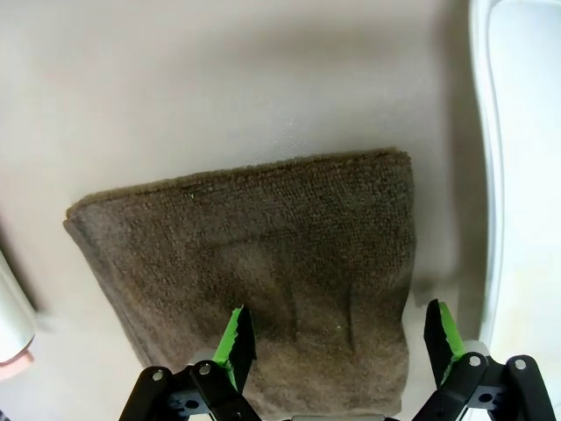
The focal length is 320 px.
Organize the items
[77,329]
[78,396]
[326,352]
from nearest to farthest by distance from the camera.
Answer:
[326,352] → [77,329] → [78,396]

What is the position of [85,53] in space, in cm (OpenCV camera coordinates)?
(-8.7, -7.6, 11.4)

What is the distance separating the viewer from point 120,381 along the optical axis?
202mm

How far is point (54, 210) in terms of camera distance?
149mm

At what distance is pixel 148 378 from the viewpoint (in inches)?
3.30

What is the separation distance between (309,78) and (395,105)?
0.111 feet

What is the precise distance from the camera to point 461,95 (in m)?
0.103

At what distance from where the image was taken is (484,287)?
13.1 cm

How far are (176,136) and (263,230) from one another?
53 mm

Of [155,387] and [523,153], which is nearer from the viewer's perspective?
[155,387]

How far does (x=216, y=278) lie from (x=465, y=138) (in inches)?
4.82

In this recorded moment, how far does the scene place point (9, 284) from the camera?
0.541 ft

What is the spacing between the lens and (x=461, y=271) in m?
0.131

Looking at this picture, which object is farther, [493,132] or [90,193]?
[90,193]

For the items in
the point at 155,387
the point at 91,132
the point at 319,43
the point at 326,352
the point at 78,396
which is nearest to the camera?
the point at 155,387

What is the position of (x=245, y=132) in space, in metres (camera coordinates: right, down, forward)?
(-0.012, -0.034, 0.121)

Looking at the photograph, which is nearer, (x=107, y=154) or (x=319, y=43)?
(x=319, y=43)

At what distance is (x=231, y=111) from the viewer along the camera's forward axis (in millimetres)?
118

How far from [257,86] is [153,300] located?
0.375ft

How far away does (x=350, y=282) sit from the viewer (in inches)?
5.30

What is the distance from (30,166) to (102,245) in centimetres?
6.6

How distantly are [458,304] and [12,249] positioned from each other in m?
0.275

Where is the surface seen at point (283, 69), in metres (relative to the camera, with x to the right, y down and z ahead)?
(0.003, -0.056, 0.110)
